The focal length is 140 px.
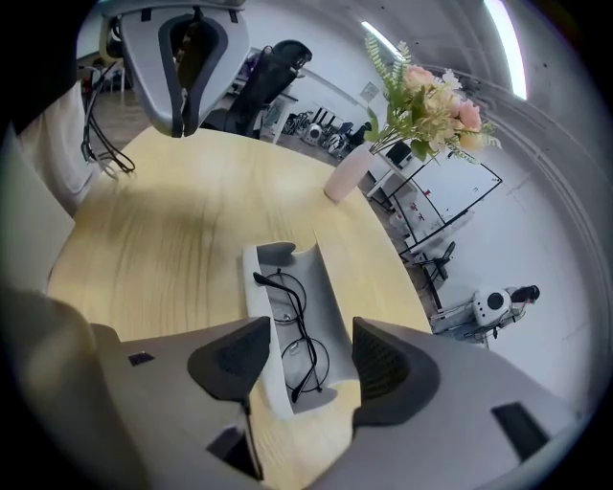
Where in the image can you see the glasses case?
(263, 254)

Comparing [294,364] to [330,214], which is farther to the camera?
[330,214]

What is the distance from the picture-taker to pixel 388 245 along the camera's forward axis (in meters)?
0.351

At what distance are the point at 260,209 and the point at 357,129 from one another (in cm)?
530.8

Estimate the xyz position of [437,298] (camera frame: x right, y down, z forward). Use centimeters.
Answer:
(231.0, 93.6, 206.4)

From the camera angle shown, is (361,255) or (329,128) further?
(329,128)

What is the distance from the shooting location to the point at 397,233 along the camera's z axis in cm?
259.0

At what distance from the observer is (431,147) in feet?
0.458

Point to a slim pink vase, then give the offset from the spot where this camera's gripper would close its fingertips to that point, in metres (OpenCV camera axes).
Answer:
(345, 172), offset (0.080, -0.210, 0.176)

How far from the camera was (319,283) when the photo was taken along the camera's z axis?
0.606ft

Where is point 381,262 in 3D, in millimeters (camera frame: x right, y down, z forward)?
(153, 34, 293)

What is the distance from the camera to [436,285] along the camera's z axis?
212.8 cm

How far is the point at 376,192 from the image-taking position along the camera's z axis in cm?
305.9

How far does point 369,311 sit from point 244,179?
0.988 feet

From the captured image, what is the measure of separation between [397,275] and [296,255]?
0.251 metres

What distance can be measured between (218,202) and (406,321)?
38.4 cm

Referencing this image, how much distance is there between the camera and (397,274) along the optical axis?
0.990 ft

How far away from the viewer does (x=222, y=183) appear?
0.198 m

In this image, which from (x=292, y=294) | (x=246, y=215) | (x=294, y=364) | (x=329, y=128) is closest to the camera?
(x=294, y=364)
